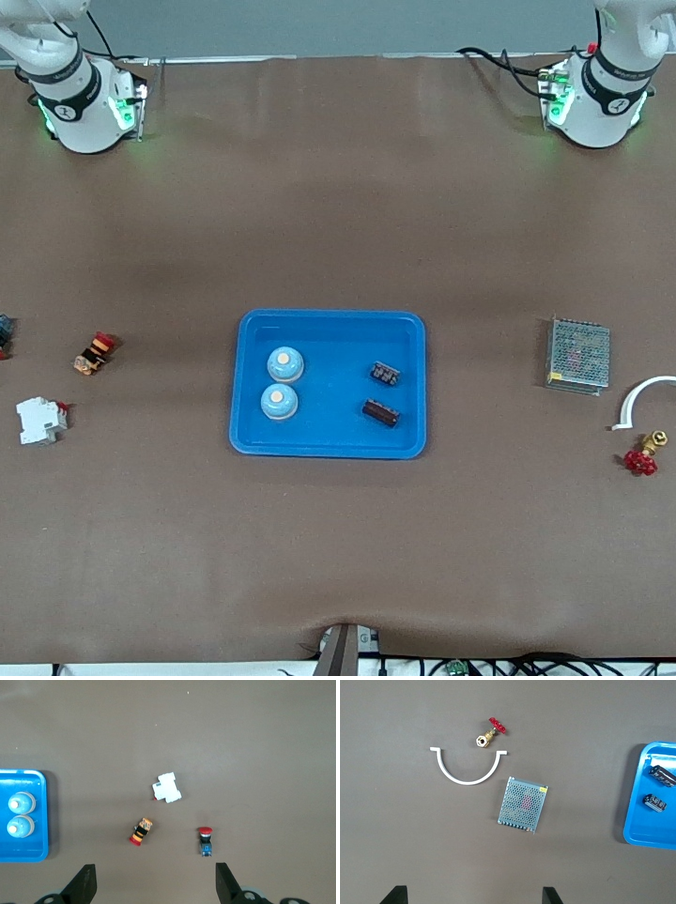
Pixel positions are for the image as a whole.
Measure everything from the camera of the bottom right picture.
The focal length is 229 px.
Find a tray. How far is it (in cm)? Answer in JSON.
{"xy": [652, 840], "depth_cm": 60.7}
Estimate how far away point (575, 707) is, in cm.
57.2
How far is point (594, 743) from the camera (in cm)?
58.5
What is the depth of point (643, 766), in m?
0.586
